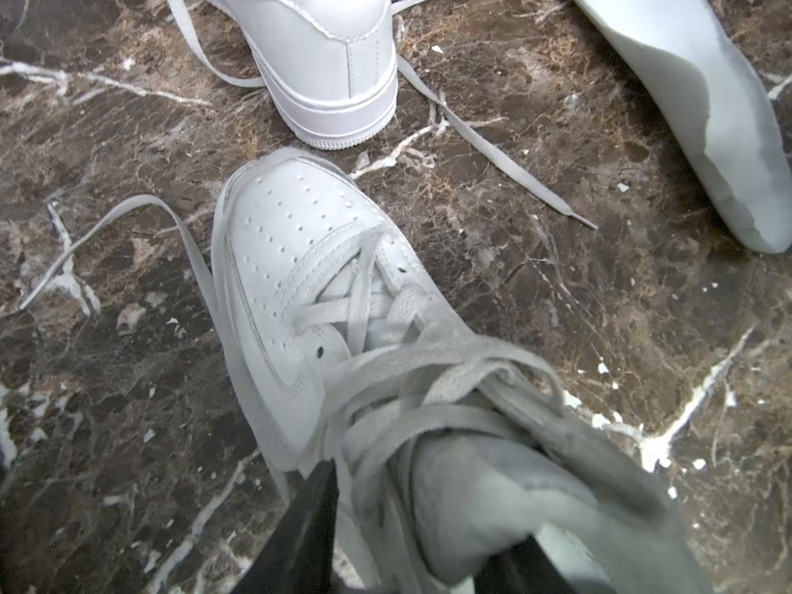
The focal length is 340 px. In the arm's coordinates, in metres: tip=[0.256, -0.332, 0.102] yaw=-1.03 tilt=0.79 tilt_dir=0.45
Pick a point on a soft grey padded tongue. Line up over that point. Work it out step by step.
Soft grey padded tongue: at (485, 491)
Spot straight below the gripper: (380, 440)
Offset right in the image ≈ 0.015 m
Offset up in the image ≈ 0.003 m
Image right, in the arm's axes = (cos(yaw), sin(yaw)) = (cos(-1.03), sin(-1.03)) = (0.515, -0.857)
Image up, in the arm's axes = (-sin(yaw), cos(yaw)) = (0.857, 0.515)
Move = offset right * image right + offset up * image up = 0.015 * (0.515, -0.857) + 0.003 * (0.857, 0.515) = (0.010, -0.011) m
Goal = tip + move = (0.256, -0.332) + (0.010, -0.011) = (0.266, -0.343) m
Length of the move = sqrt(0.010^2 + (-0.011)^2) = 0.015 m
Lined up before the move (within 0.02 m)? 0.015 < 0.02, so yes
